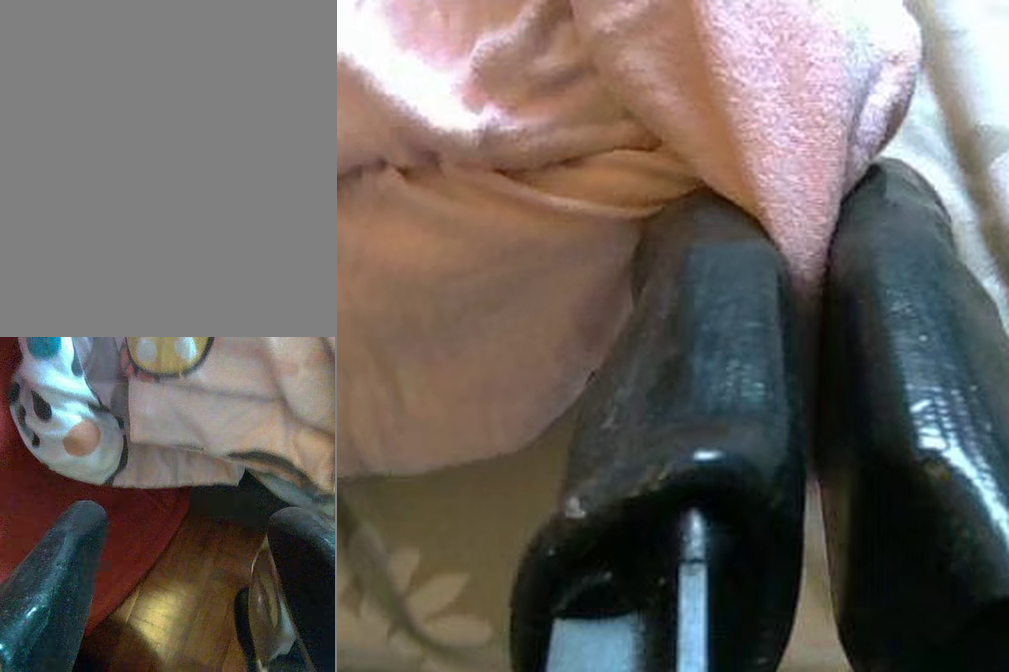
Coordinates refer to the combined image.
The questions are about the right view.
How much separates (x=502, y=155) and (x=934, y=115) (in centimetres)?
13.0

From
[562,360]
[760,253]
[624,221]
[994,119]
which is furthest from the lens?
[994,119]

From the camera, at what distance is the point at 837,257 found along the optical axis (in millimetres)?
71

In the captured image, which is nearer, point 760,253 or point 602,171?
point 760,253

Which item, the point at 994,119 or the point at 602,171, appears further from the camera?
the point at 994,119

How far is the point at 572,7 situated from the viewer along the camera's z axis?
8.6 cm

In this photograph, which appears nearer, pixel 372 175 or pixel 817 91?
pixel 817 91

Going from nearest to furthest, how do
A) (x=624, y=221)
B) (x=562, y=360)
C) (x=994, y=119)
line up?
(x=624, y=221) → (x=562, y=360) → (x=994, y=119)

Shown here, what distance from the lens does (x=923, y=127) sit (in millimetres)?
191

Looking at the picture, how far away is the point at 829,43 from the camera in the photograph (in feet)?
0.241

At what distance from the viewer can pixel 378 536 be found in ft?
0.764

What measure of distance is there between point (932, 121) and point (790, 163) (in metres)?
0.134

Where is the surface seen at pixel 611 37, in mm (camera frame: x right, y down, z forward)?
(-6, -31, 82)

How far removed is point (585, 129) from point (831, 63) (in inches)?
1.23

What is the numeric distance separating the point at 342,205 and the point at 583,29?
0.047 meters

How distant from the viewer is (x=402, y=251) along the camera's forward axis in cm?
11.1

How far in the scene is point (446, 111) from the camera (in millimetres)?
98

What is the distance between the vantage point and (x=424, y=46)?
102mm

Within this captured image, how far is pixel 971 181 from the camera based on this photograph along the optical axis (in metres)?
0.184

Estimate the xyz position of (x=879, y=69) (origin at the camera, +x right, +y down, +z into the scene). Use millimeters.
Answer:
(22, -29, 83)

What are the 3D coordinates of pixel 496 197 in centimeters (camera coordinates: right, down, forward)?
(-2.2, -1.7, 10.1)

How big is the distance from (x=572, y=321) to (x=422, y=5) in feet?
0.144
